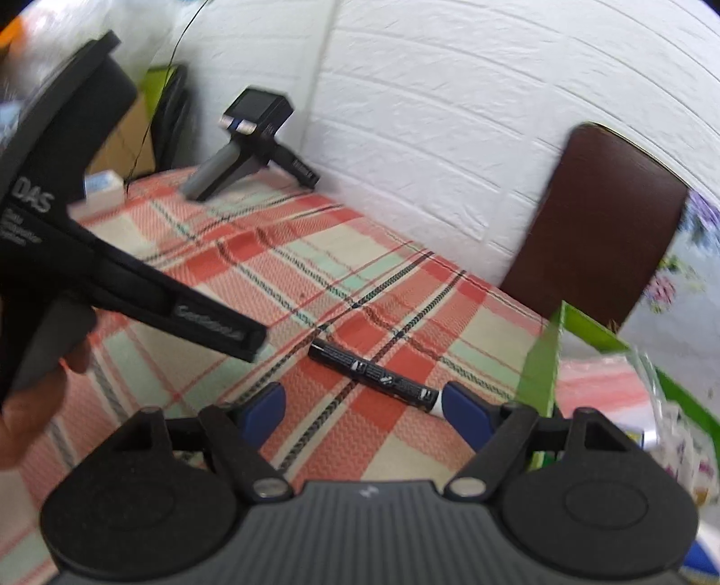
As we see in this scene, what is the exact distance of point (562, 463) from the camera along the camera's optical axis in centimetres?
5.8

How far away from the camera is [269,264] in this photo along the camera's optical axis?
30.7 cm

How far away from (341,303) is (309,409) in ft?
0.372

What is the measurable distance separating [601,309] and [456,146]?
276 millimetres

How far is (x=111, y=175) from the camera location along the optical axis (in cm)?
31.9

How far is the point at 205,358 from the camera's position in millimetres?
209

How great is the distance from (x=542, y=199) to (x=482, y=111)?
131 millimetres

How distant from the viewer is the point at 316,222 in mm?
397

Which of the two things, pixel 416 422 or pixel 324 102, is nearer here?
pixel 416 422

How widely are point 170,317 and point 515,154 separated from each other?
0.396 meters

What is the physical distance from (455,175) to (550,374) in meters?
0.298

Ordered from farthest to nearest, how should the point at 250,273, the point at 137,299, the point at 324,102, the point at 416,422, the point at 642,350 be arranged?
1. the point at 324,102
2. the point at 642,350
3. the point at 250,273
4. the point at 416,422
5. the point at 137,299

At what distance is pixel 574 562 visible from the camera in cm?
3.2

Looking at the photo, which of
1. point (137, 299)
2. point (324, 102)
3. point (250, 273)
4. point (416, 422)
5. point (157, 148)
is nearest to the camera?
point (137, 299)

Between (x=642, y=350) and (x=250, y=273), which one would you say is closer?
(x=250, y=273)

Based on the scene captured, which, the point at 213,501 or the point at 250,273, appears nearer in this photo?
the point at 213,501

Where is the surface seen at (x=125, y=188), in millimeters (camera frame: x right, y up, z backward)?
(-335, 170, -349)

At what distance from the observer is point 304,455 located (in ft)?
0.594

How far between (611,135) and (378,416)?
0.383m

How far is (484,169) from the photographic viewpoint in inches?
14.84

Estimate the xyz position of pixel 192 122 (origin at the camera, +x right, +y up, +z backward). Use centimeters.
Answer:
(-39.0, 41.9, -58.0)

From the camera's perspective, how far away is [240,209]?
376 mm

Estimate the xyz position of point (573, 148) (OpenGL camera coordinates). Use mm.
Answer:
(233, 186, -297)
